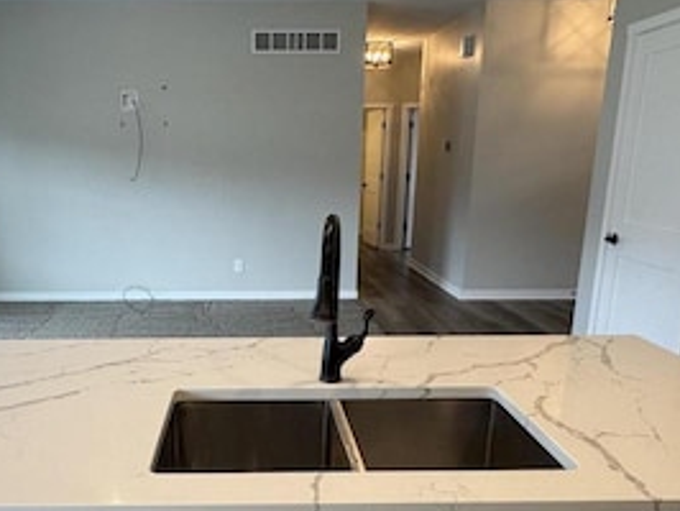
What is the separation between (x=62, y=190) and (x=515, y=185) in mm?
4156

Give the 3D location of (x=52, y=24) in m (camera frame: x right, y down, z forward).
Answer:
(-2.55, -1.98, 5.57)

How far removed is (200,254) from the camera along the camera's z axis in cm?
604

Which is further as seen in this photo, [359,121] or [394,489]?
[359,121]

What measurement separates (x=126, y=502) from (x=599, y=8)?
6.27 m

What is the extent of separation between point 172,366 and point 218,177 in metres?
4.60

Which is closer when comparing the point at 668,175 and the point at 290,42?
the point at 668,175

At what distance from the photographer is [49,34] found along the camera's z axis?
5573mm

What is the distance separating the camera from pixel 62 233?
5.79 metres

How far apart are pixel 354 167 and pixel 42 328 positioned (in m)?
3.14

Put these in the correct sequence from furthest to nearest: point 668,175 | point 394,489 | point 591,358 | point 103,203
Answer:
point 103,203
point 668,175
point 591,358
point 394,489

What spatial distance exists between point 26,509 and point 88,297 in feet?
17.8

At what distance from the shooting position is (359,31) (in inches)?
236

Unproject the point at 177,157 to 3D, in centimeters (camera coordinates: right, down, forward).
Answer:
(-154, -87, 588)

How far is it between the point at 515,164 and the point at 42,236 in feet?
14.5

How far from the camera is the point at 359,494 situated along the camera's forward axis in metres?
0.96

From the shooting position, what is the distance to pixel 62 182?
18.8 ft

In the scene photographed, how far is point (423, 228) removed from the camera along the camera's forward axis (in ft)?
25.6

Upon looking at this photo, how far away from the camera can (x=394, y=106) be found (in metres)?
9.44

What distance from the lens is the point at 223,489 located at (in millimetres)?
942

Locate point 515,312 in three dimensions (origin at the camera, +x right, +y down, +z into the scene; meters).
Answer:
(1.48, 0.56, 5.88)

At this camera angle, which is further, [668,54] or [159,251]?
[159,251]

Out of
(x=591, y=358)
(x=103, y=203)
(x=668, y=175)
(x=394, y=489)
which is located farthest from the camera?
(x=103, y=203)
